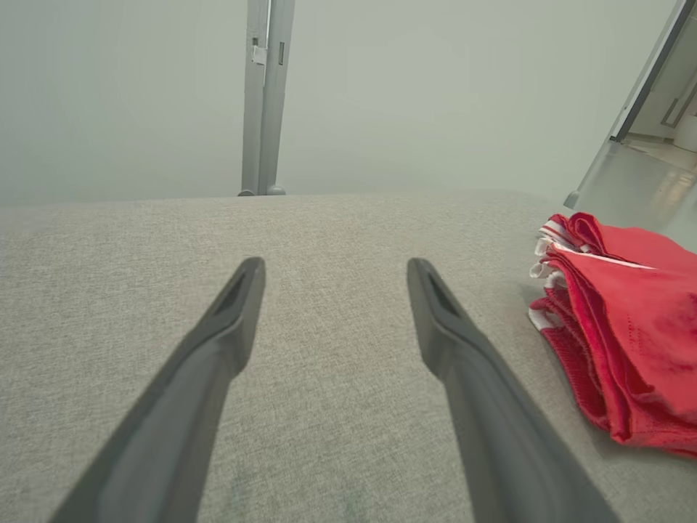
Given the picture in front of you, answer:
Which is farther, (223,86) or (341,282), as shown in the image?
(223,86)

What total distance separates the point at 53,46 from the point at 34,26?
0.093 ft

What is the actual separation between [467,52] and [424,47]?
10.4cm

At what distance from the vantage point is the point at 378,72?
65.7 cm

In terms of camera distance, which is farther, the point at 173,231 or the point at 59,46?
the point at 59,46

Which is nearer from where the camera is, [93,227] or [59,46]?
[93,227]

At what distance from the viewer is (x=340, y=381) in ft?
0.65

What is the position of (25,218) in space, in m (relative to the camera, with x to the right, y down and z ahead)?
(-0.253, -0.034, 0.256)

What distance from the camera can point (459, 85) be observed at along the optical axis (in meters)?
0.74

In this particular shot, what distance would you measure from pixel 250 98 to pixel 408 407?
569mm

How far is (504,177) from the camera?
0.96 metres

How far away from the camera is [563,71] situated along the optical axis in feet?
2.71

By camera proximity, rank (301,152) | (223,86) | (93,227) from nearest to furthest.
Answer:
(93,227), (223,86), (301,152)

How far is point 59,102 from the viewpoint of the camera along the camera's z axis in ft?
1.49

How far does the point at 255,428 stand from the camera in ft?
0.54

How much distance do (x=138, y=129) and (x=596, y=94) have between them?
105.4cm

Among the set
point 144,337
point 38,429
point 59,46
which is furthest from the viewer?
point 59,46

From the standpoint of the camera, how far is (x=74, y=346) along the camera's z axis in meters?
0.17

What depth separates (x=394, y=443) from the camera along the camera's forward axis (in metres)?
0.18

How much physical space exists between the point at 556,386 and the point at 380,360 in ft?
0.38

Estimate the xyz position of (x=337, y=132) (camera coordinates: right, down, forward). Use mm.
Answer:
(-21, -254, 696)

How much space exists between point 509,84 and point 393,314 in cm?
76.1

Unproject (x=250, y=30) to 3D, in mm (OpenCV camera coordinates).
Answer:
(-151, -362, 533)
